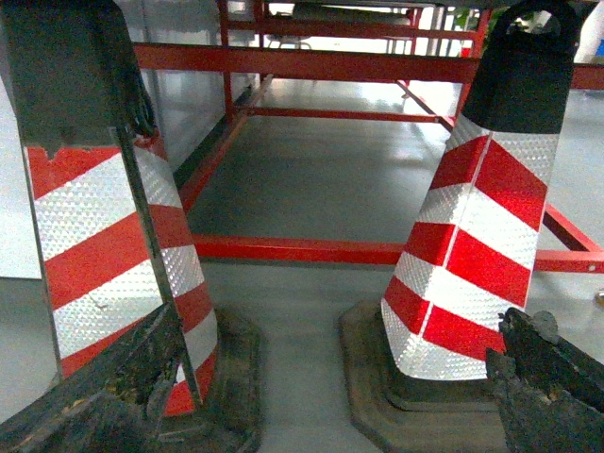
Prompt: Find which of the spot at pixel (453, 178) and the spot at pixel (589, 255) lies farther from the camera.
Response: the spot at pixel (589, 255)

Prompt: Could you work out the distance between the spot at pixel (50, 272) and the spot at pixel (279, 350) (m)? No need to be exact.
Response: 0.47 m

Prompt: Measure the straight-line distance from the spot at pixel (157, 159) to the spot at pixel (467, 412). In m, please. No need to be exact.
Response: 0.64 m

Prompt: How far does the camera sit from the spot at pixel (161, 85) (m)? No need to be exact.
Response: 1.17 m

